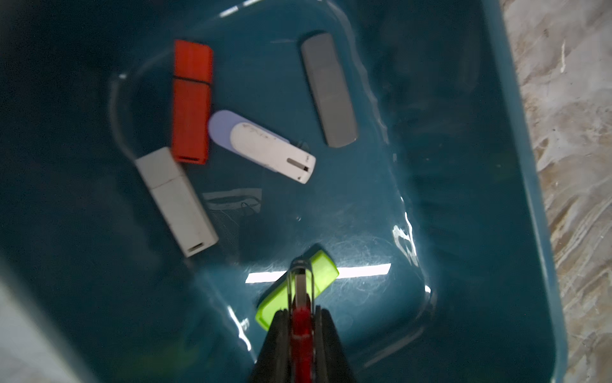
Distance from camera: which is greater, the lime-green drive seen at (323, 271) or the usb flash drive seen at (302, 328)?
The lime-green drive
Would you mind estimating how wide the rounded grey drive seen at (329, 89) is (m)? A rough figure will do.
0.02 meters
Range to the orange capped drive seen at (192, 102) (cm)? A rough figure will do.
11 centimeters
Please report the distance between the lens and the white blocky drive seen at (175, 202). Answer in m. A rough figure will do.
0.12 meters
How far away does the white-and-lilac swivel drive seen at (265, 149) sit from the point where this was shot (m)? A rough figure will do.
0.12 meters
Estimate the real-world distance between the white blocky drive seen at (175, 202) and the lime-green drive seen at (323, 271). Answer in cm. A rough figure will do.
9 centimeters
